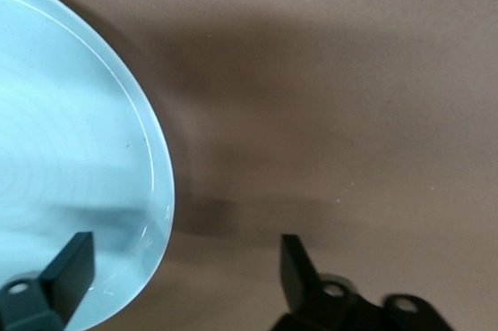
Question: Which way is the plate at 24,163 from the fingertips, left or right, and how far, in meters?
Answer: left by 0.078

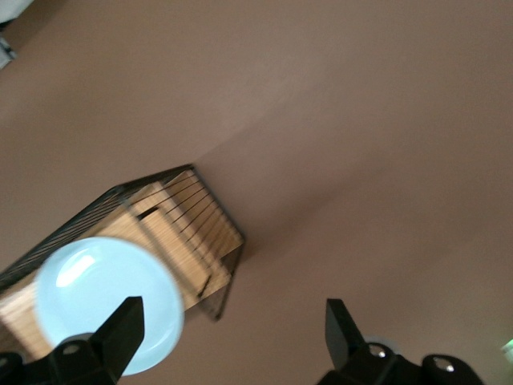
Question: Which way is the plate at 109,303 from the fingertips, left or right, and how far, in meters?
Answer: left by 0.174

